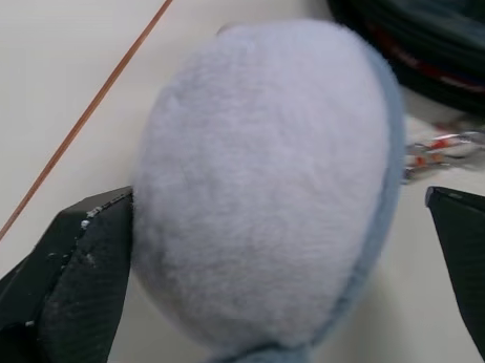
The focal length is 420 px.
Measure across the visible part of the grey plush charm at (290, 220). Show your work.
Actual size ≈ 5.3 cm
Endpoints: (133, 216), (389, 223)
Size in pixels = √((389 - 133)² + (223 - 216)²) = 256 px
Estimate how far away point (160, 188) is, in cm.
8.5
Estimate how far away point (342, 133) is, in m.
0.08
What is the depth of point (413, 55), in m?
0.14
